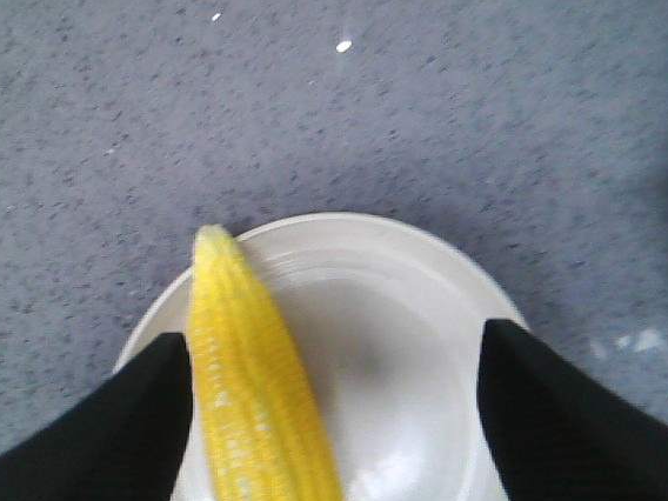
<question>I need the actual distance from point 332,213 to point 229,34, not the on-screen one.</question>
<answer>0.125 m</answer>
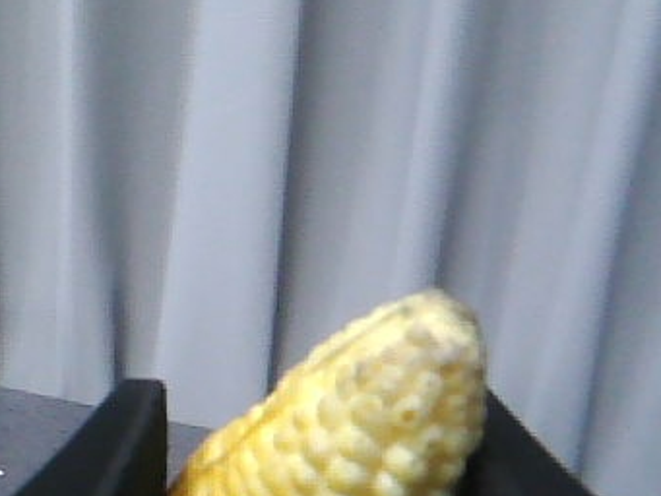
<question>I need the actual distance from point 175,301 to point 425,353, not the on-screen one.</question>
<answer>0.701 m</answer>
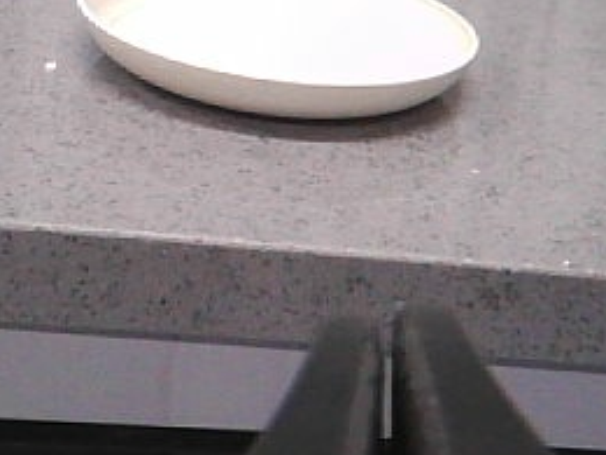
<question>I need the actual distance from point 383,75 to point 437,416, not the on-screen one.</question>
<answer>0.482 m</answer>
